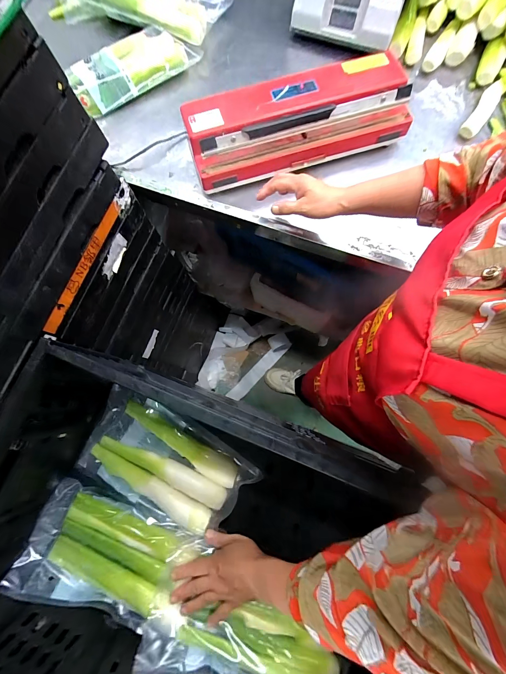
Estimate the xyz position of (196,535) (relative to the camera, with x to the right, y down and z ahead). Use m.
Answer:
(-0.097, 0.340, 0.469)

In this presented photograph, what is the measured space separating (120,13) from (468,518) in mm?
1095

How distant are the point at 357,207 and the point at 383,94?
253mm

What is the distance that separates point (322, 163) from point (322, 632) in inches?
28.80

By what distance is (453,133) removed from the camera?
1.965 feet

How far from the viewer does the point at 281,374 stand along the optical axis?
1.179 meters

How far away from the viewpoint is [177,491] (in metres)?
0.488

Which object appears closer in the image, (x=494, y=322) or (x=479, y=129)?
(x=494, y=322)

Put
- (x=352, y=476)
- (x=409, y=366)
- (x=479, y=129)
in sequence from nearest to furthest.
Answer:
(x=409, y=366) < (x=352, y=476) < (x=479, y=129)

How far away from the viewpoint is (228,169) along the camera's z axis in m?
0.523

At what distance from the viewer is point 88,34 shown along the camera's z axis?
69.0cm

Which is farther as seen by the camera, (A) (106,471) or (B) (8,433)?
(A) (106,471)

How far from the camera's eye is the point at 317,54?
2.100 ft

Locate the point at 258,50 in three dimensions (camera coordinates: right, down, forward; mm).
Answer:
(14, -674, 645)

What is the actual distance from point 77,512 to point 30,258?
43.0 cm

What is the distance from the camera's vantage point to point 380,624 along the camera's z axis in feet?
0.798

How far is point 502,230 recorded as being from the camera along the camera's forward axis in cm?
22.7

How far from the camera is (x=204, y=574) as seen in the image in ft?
1.434

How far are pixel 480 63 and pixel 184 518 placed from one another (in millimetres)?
1122

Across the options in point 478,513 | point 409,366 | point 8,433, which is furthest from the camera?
point 8,433

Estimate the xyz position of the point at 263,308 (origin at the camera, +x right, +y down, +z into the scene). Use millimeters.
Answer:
(41, -114, 1086)

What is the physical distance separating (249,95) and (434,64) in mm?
450

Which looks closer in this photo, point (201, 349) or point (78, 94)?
point (78, 94)
